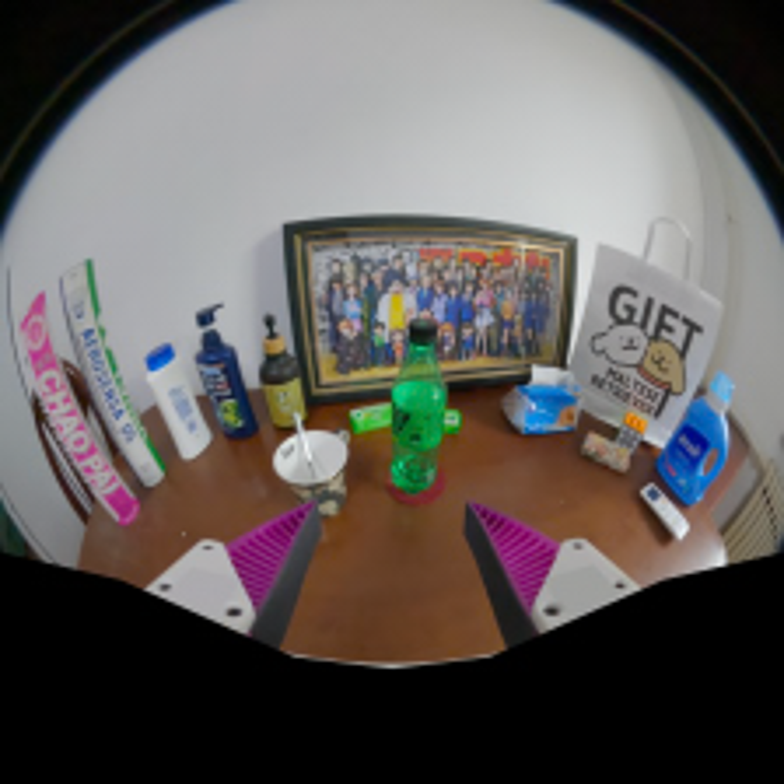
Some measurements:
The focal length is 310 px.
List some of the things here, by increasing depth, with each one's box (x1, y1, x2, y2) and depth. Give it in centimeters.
green plastic bottle: [392, 318, 448, 494]; 32.3 cm
white bottle blue cap: [147, 343, 175, 371]; 37.4 cm
white cup: [273, 430, 350, 514]; 40.2 cm
red round coaster: [385, 469, 444, 504]; 42.5 cm
dark blue pump bottle: [196, 304, 259, 438]; 43.1 cm
blue tissue pack: [500, 385, 578, 434]; 50.4 cm
framed group photo: [284, 217, 578, 402]; 58.4 cm

